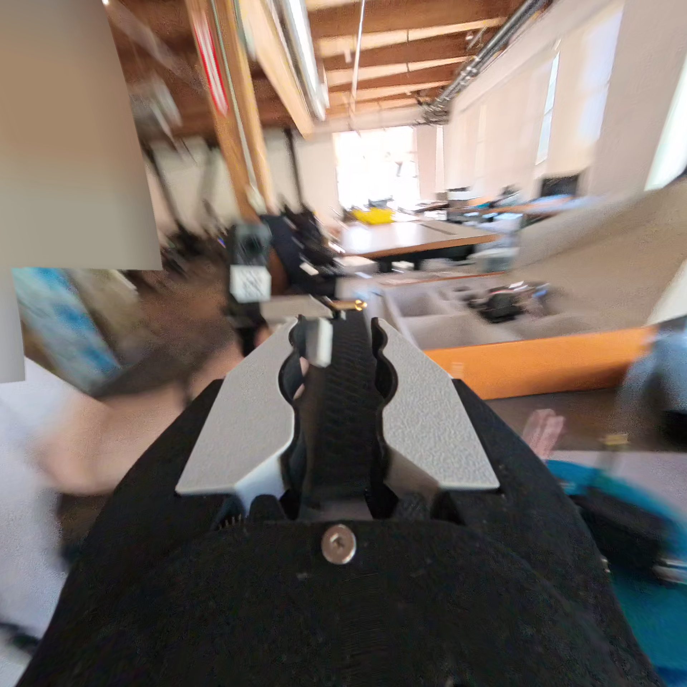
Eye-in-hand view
1. Tell me the distance from the viewpoint to the surface at (234, 16). In metres, please. A rough figure will do.
1.9 m
2. Can you tell how far the surface at (665, 14) is from the camera? In metres, please. A rough figure will do.
2.8 m
3. Estimate depth: the surface at (179, 86). In metres, please. A rough figure will do.
4.8 m
4. distance camera the surface at (548, 305)
In metres, please. A rough figure will do.
0.5 m
5. which is nearer, the surface at (644, 321) or the surface at (316, 282)
the surface at (644, 321)
6. Could you tell me how far apart the surface at (179, 86) and the surface at (665, 14) really are? In metres, please. A rough figure will do.
6.3 m
